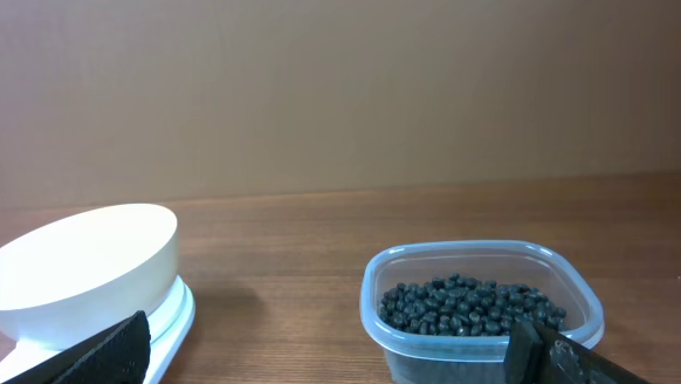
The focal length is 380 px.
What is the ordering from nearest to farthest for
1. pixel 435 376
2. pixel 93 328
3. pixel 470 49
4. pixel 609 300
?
pixel 435 376
pixel 93 328
pixel 609 300
pixel 470 49

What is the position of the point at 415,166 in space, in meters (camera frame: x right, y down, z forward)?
(0.122, -0.041, 0.619)

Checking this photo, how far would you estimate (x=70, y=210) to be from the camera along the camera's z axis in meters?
0.689

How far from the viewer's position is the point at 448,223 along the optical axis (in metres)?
0.511

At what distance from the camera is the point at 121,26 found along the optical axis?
563 millimetres

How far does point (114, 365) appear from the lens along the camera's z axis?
78 mm

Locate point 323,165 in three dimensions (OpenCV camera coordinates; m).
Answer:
(-0.028, -0.043, 0.631)

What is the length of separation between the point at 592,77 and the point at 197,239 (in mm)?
609

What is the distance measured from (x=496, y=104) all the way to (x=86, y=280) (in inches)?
22.56

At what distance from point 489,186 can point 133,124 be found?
591mm

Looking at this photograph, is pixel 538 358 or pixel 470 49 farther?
pixel 470 49

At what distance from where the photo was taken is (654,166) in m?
0.588

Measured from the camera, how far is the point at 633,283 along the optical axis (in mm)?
372

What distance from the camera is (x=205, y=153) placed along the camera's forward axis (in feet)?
2.102

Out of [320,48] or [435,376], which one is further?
[320,48]

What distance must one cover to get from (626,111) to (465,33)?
0.267 meters

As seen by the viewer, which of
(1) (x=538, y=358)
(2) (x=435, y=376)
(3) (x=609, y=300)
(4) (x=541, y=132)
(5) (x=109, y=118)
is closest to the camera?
(1) (x=538, y=358)

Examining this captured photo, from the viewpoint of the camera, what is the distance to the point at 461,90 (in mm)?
564

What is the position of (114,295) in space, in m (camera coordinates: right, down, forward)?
(-0.176, 0.081, 0.289)

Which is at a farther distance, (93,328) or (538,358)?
(93,328)

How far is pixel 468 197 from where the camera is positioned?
1.882ft

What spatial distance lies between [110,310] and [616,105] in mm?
676

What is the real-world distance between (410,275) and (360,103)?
1.066 feet
